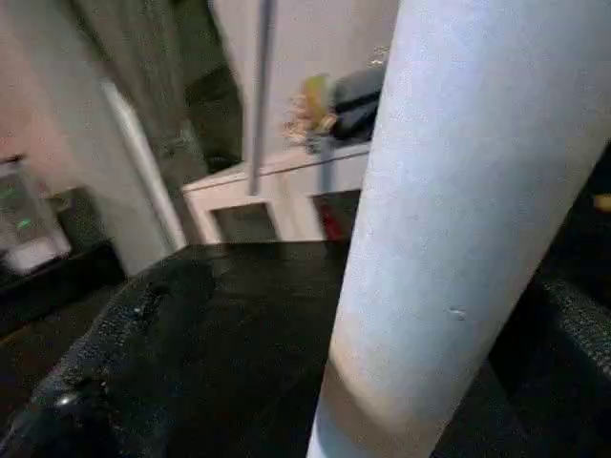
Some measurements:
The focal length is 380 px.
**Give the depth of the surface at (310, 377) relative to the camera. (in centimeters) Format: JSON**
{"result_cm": 39.9}

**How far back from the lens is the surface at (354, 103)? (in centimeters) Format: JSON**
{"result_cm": 59.6}

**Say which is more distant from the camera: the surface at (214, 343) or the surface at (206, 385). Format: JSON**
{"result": "surface at (214, 343)"}

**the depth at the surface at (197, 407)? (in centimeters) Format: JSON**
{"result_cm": 39.9}

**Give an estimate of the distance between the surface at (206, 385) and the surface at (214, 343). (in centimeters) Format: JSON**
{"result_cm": 9.4}

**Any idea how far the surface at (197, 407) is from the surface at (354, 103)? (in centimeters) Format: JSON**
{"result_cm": 47.9}

